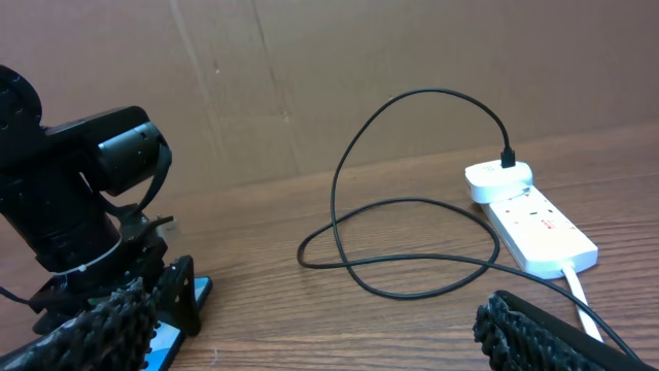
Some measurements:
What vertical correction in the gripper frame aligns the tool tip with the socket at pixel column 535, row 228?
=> Down by 10.7 cm
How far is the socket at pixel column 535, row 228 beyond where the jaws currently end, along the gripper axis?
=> Around 21.3 cm
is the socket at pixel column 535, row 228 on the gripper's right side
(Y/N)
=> Y
